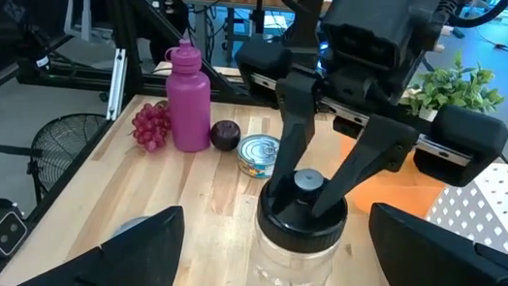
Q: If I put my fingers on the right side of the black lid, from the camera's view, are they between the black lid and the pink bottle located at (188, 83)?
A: No
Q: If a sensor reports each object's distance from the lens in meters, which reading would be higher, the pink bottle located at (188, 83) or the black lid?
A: The pink bottle
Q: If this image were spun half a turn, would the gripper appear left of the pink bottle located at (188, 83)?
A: Yes
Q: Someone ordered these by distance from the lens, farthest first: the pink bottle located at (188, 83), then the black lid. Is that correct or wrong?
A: Correct
